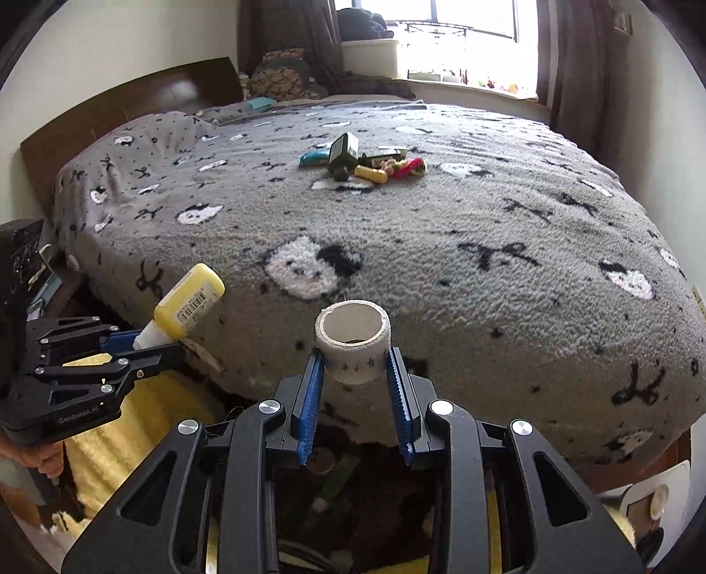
the point at [442, 161] depth value:
17.3 inches
more distant: the point at [132, 324] or the point at [508, 292]:
the point at [132, 324]
Euclidean distance the point at [330, 132] to the point at [256, 257]:
21.7 inches
camera-to-point at [460, 330] distance:
7.8 inches
estimated 3D distance, the point at [442, 161] to the point at [132, 324]:
25.6 inches
nearer the camera, the point at [256, 257] or the point at [330, 132]:
the point at [256, 257]
depth to the point at [523, 281]:
8.3 inches
3D dist the point at [523, 281] to the point at [508, 292]:
1.0 inches
